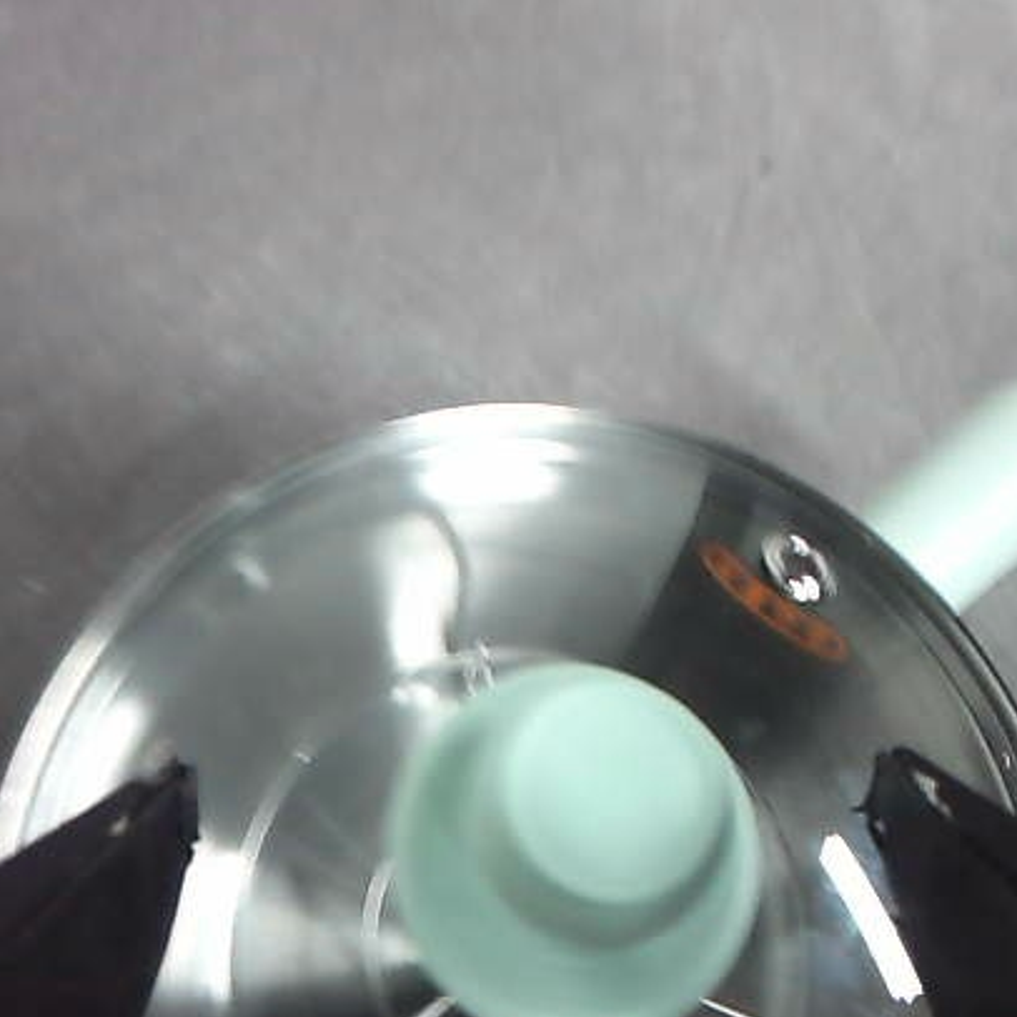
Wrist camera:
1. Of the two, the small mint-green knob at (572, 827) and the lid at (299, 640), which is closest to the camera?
small mint-green knob
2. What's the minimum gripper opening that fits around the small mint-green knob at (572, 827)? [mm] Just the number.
46
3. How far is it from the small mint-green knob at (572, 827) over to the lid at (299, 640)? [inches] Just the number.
3.2
